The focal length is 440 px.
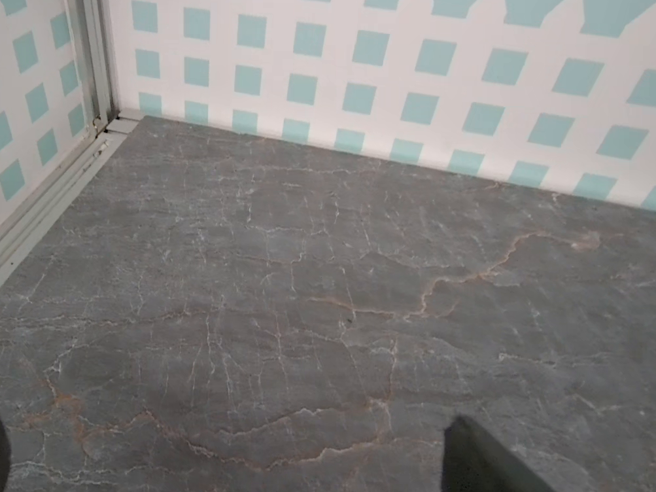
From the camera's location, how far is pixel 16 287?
273 mm

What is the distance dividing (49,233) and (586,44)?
48.1cm

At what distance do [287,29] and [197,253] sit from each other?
0.793 ft

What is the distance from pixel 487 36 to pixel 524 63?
0.138 ft

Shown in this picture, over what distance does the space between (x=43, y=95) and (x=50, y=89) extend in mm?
13

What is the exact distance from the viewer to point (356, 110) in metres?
0.48

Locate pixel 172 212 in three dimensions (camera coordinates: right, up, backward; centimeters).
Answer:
(-13.3, 2.6, -35.5)

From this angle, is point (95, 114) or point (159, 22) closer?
point (159, 22)

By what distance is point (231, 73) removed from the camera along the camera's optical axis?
0.46m

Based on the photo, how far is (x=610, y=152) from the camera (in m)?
0.49

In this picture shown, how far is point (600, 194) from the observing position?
52.0 cm

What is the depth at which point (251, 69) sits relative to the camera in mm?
457

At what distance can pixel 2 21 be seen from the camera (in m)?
0.31

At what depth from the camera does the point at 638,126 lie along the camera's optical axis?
0.47m

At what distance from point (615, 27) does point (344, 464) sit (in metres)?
0.40

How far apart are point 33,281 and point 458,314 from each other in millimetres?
302

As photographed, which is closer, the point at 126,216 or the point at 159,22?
the point at 126,216

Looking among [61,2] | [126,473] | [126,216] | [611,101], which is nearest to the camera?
[126,473]

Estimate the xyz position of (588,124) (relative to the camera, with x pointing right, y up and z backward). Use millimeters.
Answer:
(234, 110, -476)

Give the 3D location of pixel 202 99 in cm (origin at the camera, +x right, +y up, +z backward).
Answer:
(-14.6, 16.0, -48.1)

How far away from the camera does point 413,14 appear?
0.42 metres

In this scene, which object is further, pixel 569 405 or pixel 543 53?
pixel 543 53

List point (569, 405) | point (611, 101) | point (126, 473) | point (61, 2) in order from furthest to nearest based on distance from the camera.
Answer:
point (611, 101), point (61, 2), point (569, 405), point (126, 473)
